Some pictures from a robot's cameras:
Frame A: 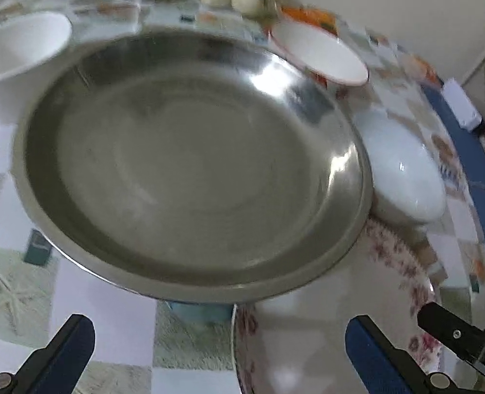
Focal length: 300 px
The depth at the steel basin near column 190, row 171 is 20 cm.
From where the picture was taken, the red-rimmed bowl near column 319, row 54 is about 32 cm away.
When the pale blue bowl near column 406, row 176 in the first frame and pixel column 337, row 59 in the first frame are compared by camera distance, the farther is pixel column 337, row 59 in the first frame.
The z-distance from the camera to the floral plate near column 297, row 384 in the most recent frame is 16 cm.
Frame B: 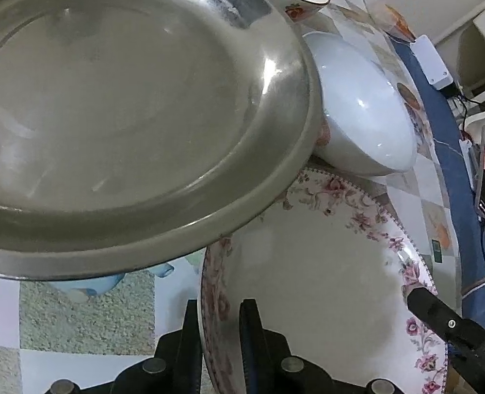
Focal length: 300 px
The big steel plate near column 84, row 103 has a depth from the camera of 12 cm.
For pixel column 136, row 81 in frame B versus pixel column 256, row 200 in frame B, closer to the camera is pixel column 256, row 200 in frame B.
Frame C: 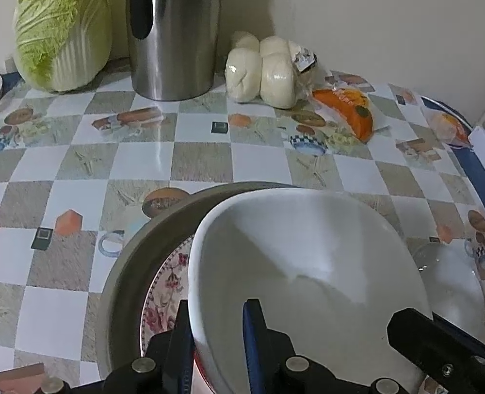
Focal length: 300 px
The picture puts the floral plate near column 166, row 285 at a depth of 19 cm.
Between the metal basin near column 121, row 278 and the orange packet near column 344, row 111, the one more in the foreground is the metal basin.
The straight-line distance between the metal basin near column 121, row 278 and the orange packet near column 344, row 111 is 36 cm.
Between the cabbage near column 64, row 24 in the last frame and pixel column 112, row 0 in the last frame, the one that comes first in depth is the cabbage near column 64, row 24 in the last frame.
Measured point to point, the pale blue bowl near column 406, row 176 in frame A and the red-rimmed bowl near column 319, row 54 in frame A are 17 cm apart.
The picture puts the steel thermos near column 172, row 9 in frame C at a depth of 30 cm.
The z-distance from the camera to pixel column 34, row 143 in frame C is 31 cm.
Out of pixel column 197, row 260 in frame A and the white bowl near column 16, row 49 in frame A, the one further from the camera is the white bowl near column 16, row 49 in frame A.
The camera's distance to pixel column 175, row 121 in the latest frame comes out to 37 cm.
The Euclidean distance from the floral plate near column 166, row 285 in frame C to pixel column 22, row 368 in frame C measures 15 cm.
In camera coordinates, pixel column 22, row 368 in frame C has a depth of 16 cm.
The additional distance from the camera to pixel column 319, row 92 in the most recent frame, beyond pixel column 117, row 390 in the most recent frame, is 36 cm.
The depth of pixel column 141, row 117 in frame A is 21 cm.
